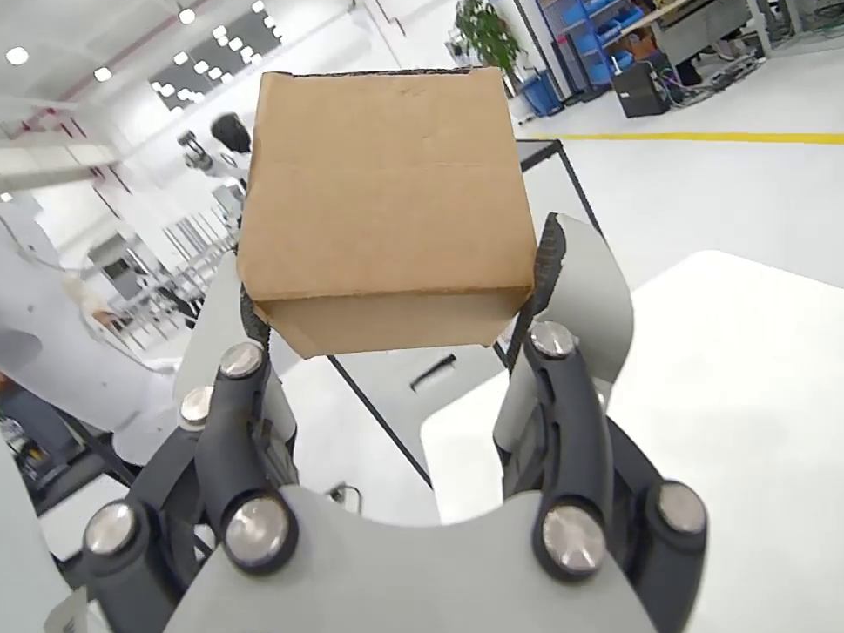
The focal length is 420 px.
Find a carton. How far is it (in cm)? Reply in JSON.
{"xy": [384, 198], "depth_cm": 11.9}
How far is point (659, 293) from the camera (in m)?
0.698
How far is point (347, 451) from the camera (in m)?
2.012
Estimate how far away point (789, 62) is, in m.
2.942
